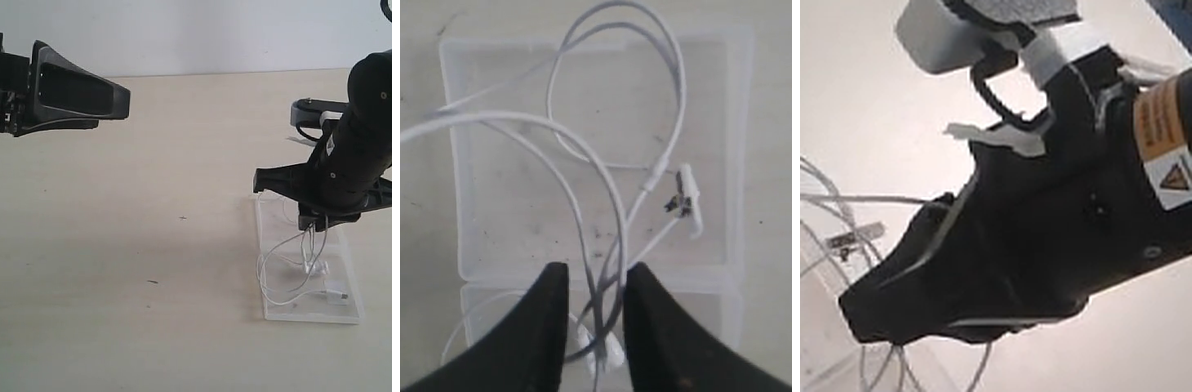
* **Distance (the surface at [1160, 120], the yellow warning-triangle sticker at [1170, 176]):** 18 millimetres
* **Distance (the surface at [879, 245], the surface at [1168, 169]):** 230 millimetres
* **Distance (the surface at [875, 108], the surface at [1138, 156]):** 278 millimetres
